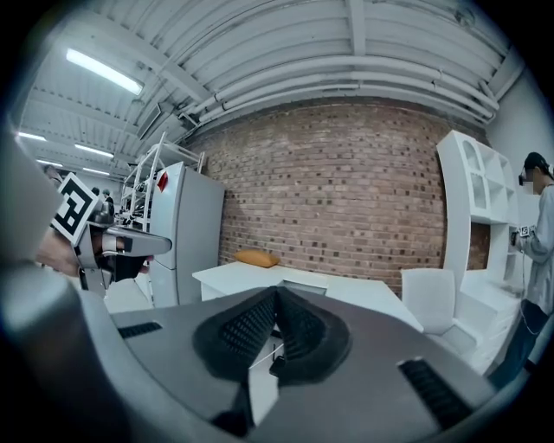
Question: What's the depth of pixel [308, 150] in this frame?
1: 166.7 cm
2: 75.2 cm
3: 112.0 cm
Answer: 3

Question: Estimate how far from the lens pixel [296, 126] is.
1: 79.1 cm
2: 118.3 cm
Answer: 2

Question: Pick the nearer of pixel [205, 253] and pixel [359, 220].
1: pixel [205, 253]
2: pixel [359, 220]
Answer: 2

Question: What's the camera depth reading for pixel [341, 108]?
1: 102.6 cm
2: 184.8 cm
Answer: 1

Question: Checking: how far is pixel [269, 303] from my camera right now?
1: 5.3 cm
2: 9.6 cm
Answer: 2

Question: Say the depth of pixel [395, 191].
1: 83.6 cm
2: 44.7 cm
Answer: 1

